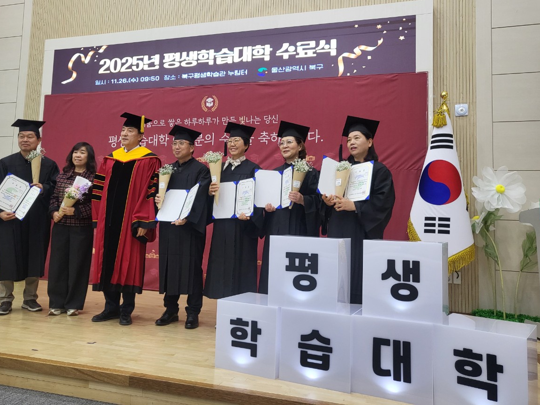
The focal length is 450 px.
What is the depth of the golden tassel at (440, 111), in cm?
439.5
